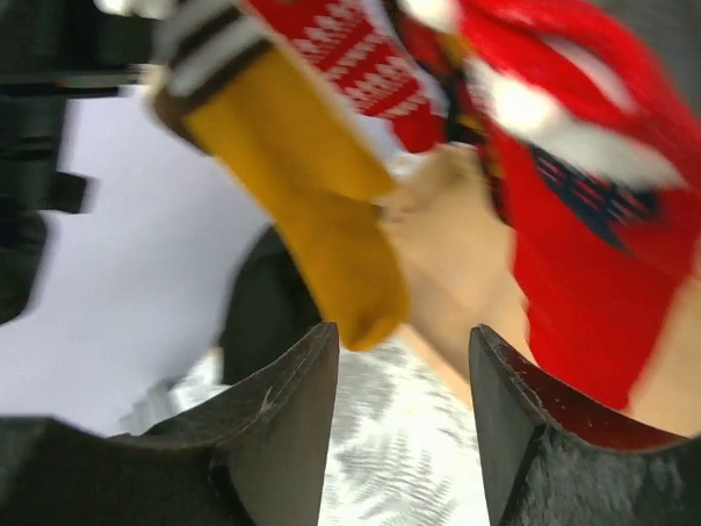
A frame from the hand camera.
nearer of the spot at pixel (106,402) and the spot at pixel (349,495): The spot at pixel (349,495)
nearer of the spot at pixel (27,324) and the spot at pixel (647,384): The spot at pixel (647,384)
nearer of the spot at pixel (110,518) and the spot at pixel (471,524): The spot at pixel (110,518)
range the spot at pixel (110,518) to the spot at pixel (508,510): 0.069 meters
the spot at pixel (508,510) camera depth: 0.087 meters
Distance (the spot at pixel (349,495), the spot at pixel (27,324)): 0.493 meters
